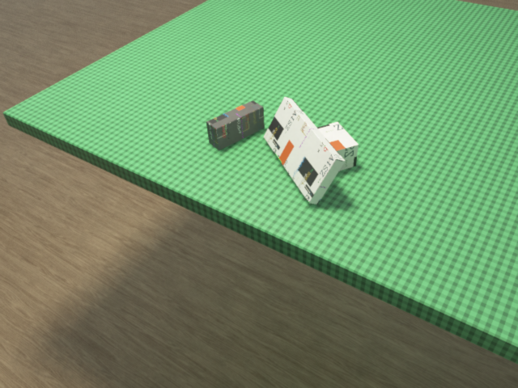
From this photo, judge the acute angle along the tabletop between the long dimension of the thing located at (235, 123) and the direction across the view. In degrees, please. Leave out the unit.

38

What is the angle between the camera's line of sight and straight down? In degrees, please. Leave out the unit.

48

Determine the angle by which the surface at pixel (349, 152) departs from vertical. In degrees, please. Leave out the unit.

0

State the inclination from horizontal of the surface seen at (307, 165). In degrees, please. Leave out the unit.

59

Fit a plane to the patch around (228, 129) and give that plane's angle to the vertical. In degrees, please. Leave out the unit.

0

